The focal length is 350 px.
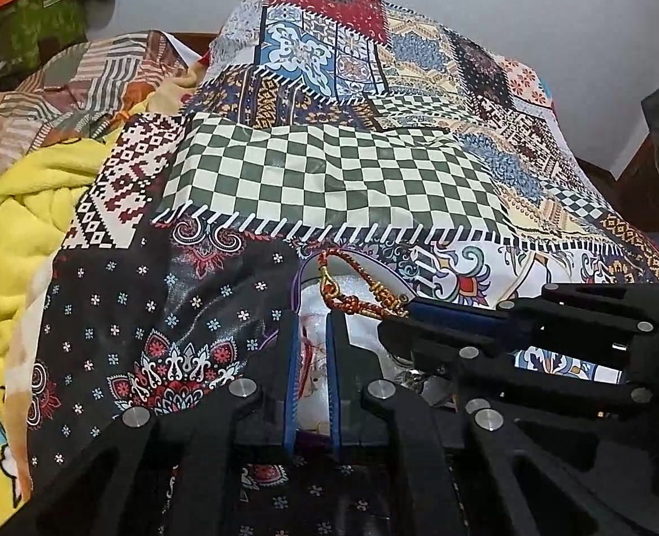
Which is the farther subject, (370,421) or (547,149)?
(547,149)

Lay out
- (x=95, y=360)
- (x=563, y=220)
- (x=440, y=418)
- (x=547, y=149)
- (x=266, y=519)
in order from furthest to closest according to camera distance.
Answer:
(x=547, y=149) > (x=563, y=220) > (x=95, y=360) > (x=266, y=519) > (x=440, y=418)

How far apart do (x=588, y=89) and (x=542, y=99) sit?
4.030 ft

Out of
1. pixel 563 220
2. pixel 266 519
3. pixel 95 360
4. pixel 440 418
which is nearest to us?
pixel 440 418

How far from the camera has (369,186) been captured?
24.2cm

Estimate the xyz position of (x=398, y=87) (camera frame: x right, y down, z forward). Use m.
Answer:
(0.110, -0.278, 0.480)

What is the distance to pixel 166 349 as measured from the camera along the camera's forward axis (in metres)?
0.161

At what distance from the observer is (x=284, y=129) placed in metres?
0.258

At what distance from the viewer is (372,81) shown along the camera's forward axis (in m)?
0.488

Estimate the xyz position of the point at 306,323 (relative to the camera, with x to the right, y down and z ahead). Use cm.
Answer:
(-1.1, 2.8, 17.0)

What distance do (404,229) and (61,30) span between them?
150.2 cm

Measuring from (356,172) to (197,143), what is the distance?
0.119 m

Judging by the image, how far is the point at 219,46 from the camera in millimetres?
444

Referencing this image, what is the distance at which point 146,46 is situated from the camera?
64.1cm

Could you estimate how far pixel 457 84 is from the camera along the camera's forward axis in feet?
1.757

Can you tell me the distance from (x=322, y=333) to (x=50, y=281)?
179mm

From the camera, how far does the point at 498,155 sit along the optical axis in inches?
13.74

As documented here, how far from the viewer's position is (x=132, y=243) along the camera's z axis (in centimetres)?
18.3

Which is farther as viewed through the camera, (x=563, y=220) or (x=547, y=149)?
(x=547, y=149)

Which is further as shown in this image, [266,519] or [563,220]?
[563,220]

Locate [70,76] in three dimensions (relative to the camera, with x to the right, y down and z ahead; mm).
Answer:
(-642, -455, 577)

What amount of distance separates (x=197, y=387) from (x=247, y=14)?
22.48 inches

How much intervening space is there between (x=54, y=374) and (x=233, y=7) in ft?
4.749
